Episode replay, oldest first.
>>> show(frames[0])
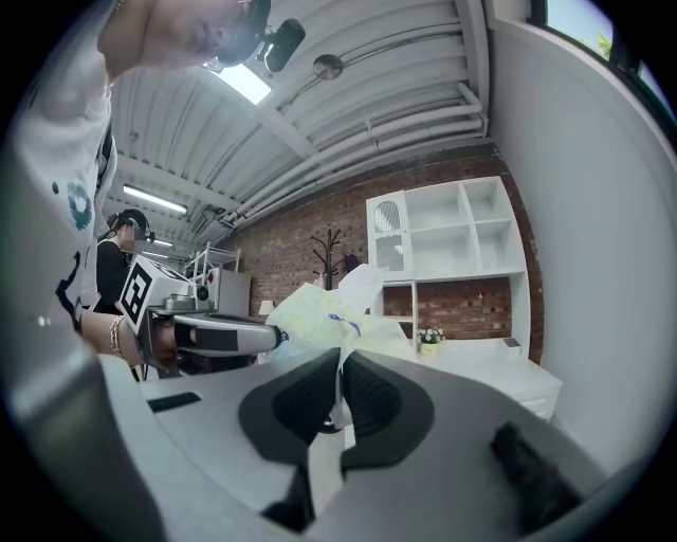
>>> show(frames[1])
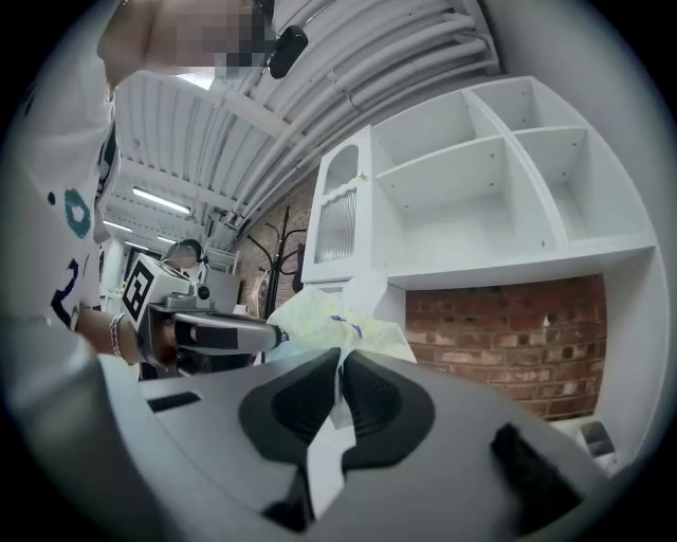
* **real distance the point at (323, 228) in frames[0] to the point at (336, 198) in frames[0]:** 0.40m
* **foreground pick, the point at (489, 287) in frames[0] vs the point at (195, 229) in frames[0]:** The point at (489, 287) in frames[0]
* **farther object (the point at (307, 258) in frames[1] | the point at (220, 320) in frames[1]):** The point at (307, 258) in frames[1]
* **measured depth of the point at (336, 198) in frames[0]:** 1.85m
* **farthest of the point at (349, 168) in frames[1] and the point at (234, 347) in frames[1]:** The point at (349, 168) in frames[1]
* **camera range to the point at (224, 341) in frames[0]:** 0.11m
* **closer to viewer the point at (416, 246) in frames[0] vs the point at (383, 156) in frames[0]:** The point at (416, 246) in frames[0]
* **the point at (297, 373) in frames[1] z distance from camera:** 0.07m
